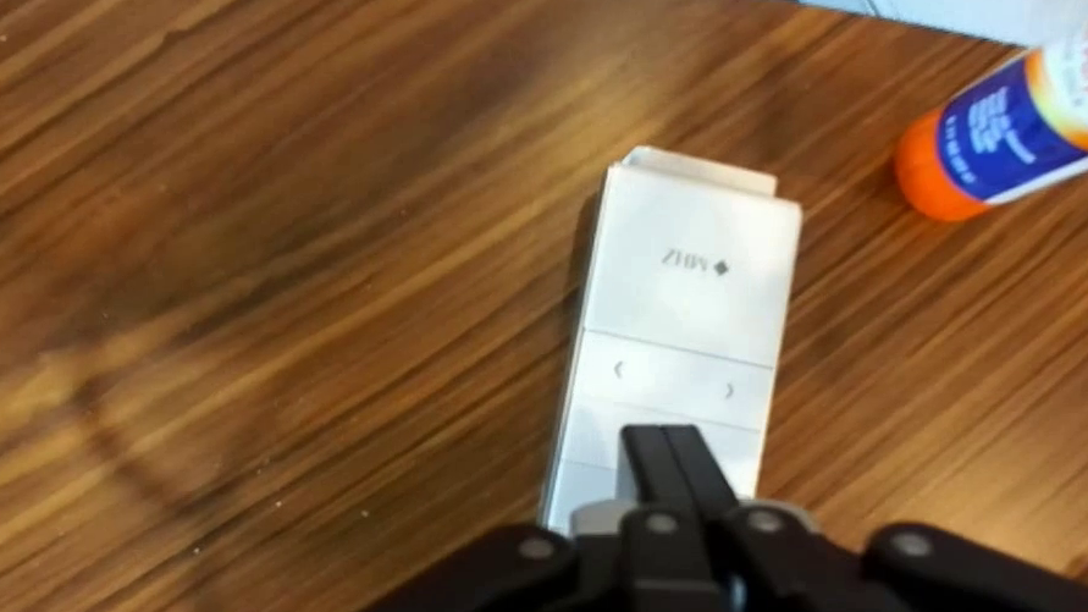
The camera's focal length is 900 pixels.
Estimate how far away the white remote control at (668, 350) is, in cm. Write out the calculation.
Actual span ≈ 4.5 cm
Opposite edges: (573, 334), (776, 368)
Apparent span = √((776 - 573)² + (368 - 334)²) = 206 px
Depth = focal length × actual span / apparent span = 900 × 4.5 / 206 = 19.7 cm
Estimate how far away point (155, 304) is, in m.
0.192
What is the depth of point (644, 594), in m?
0.103
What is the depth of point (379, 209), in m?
0.199
